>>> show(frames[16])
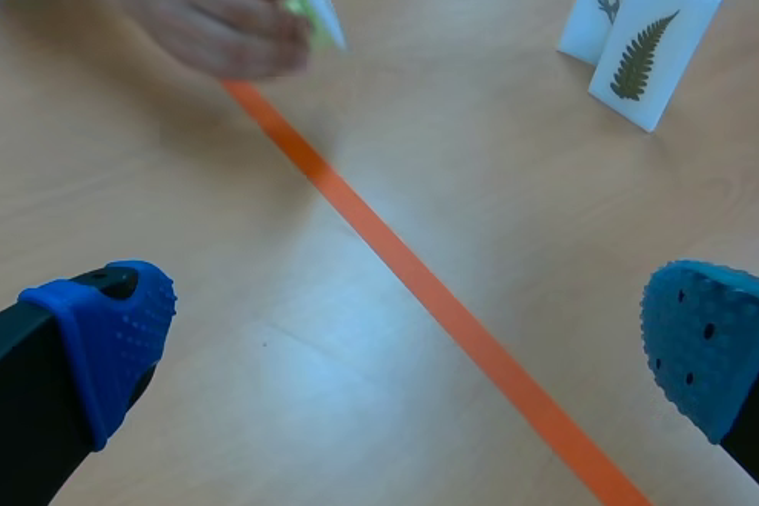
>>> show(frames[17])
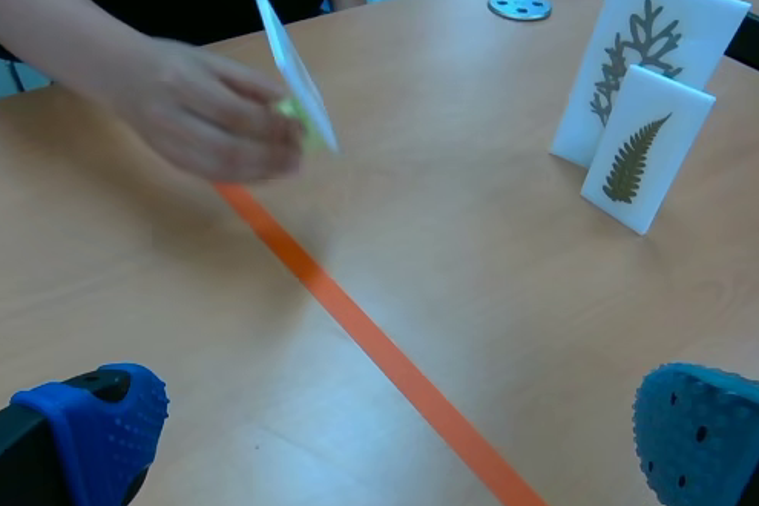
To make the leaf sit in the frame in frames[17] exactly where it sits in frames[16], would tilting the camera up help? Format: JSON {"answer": "no"}
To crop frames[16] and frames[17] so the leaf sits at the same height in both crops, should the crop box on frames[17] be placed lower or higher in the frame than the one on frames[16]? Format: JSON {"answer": "lower"}
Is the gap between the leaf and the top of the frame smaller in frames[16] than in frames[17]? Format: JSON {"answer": "yes"}
